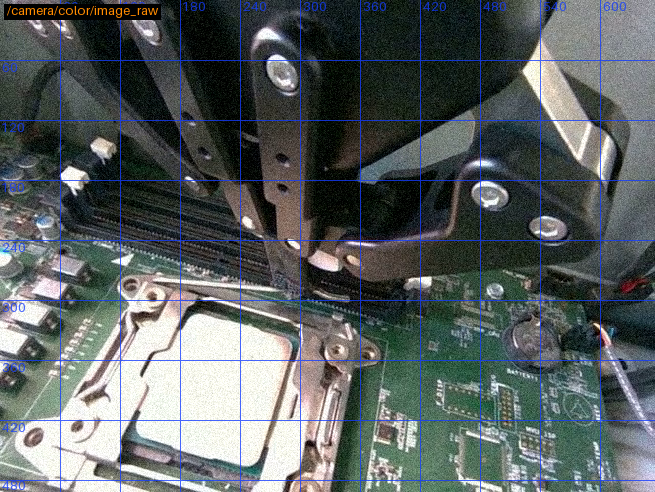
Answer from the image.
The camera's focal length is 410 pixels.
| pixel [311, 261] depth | 13.5 cm |
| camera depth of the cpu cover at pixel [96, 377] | 12.8 cm |
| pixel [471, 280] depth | 18.5 cm |
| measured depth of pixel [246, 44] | 7.0 cm |
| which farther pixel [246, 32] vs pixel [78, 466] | pixel [78, 466] |
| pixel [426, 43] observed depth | 5.7 cm |
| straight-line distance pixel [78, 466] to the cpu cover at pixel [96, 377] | 2.5 cm |
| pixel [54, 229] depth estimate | 15.7 cm |
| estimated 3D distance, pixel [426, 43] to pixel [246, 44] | 3.2 cm |
